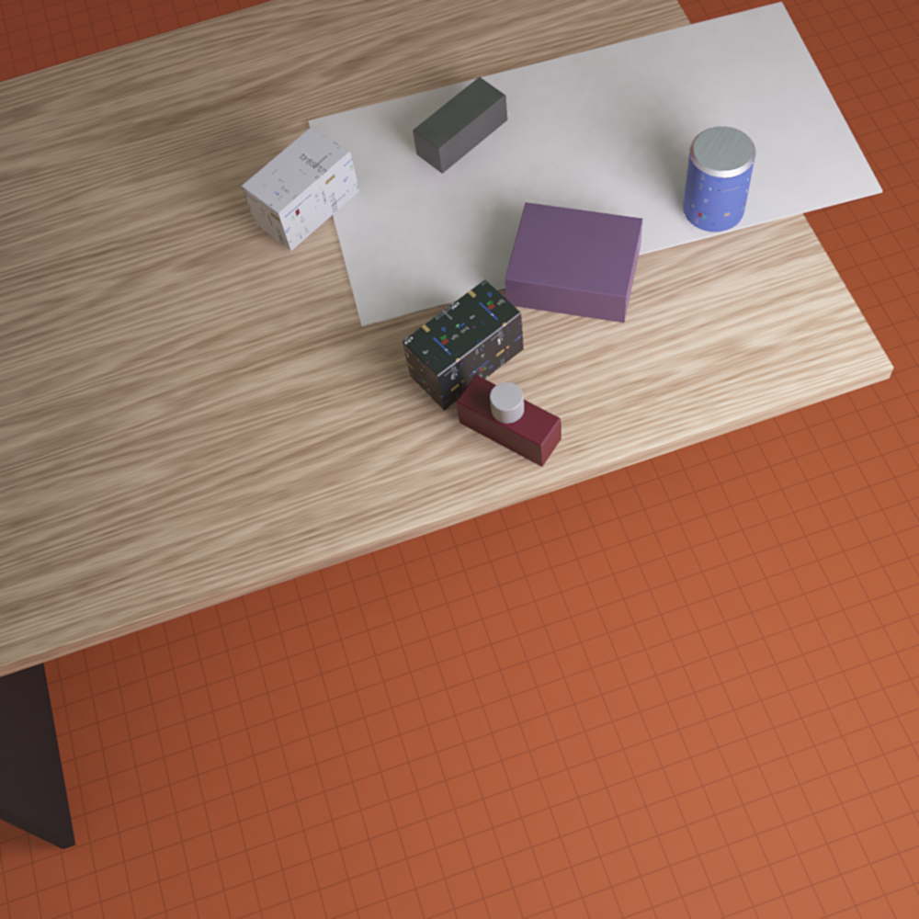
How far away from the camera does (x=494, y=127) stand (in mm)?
1587

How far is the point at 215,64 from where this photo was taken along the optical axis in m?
1.690

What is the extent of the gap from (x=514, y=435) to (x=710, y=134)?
42.1 cm

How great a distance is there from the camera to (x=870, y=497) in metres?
2.061

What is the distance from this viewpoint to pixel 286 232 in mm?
1500

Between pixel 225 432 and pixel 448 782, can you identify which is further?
pixel 448 782

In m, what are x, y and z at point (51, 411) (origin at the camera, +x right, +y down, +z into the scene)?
(-0.478, -0.057, 1.457)

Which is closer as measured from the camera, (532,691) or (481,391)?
(481,391)

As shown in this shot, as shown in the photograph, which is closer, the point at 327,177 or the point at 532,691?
the point at 327,177

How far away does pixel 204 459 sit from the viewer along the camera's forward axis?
141.1cm

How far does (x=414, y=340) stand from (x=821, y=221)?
4.057 feet

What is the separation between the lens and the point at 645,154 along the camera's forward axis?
155.5cm

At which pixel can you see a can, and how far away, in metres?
[718,178], 1.401 metres

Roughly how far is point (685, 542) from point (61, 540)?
105.7 cm

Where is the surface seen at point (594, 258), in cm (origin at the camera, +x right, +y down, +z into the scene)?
(15.4, -23.0, 142.4)

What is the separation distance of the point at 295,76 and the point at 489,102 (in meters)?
0.290

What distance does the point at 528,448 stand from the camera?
1350mm

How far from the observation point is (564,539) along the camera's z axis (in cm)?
207.1
